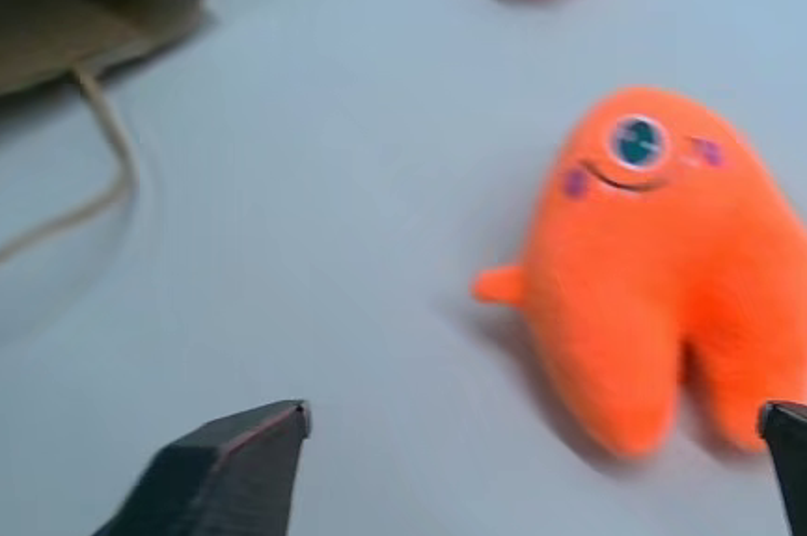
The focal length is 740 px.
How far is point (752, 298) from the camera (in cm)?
19.9
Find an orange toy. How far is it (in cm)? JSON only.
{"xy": [666, 244], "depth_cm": 19.7}
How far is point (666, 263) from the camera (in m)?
0.198
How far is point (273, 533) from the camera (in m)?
0.088
